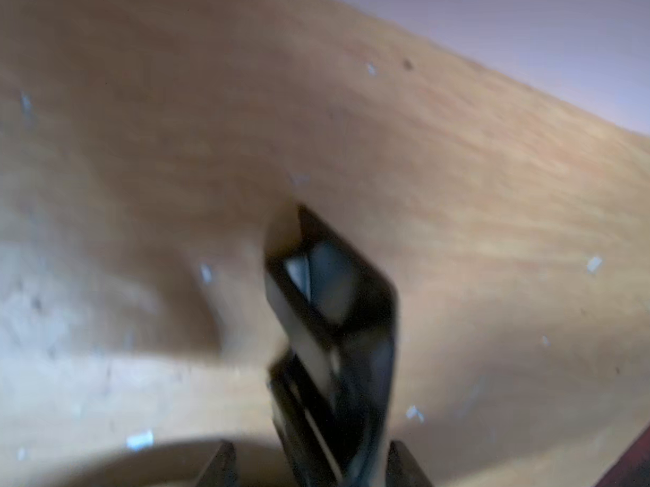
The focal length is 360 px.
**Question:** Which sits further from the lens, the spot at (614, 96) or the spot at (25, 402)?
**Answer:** the spot at (614, 96)

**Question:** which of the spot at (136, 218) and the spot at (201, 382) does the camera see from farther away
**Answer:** the spot at (201, 382)

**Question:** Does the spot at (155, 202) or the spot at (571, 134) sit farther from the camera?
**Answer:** the spot at (571, 134)

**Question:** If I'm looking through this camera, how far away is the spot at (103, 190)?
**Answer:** 69 mm

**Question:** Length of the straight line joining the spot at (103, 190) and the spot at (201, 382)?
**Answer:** 62 mm

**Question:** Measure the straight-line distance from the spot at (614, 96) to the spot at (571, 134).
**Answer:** 19 mm

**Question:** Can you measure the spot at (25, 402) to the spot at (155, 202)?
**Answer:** 59 mm

